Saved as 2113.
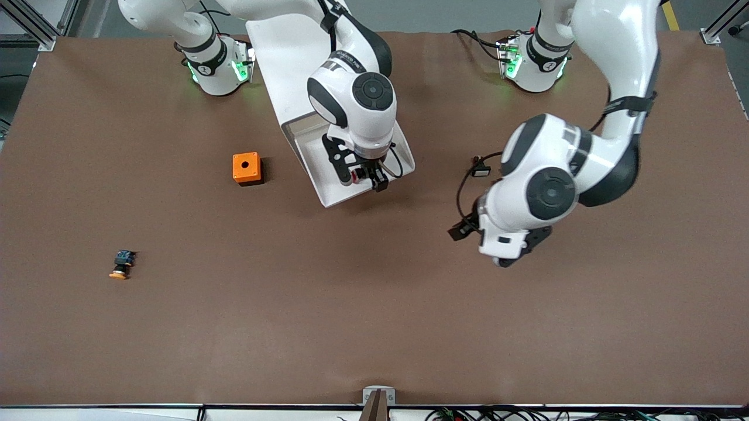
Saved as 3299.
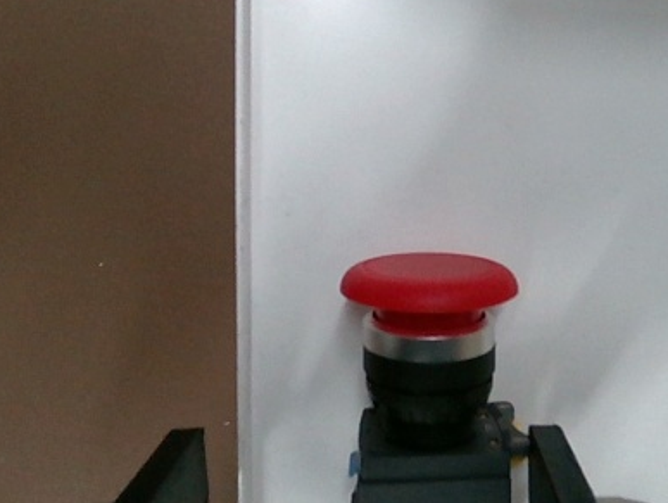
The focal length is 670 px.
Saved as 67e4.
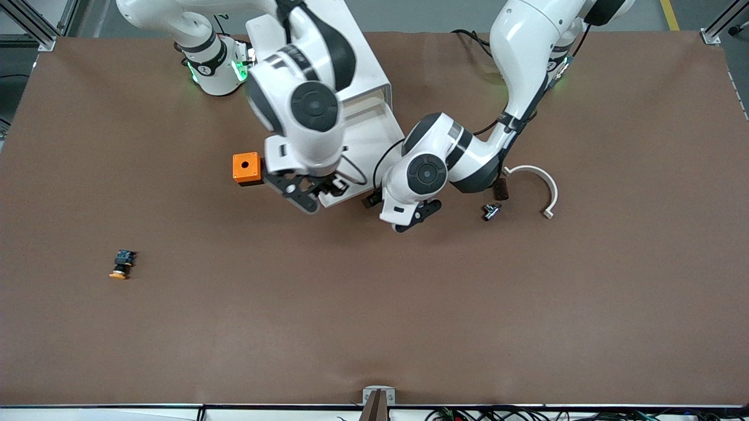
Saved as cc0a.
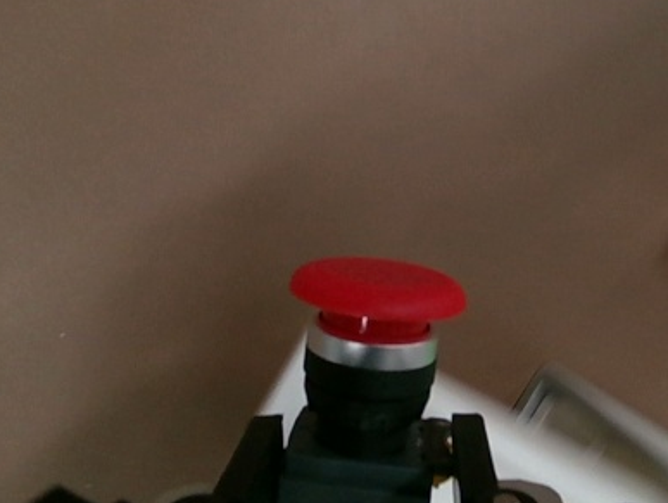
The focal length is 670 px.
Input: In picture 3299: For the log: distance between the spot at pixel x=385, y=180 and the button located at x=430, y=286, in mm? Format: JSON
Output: {"result_mm": 35}
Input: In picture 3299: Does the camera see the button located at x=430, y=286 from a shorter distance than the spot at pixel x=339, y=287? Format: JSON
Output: {"result": true}
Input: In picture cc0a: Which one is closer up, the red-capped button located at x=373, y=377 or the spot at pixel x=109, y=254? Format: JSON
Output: {"result": "red-capped button located at x=373, y=377"}
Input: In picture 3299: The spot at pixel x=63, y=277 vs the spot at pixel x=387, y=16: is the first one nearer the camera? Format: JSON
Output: {"result": false}
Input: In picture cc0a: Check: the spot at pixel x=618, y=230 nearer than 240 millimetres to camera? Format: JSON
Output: {"result": false}
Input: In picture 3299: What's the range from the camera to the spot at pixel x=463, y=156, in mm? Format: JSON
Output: {"result_mm": 164}
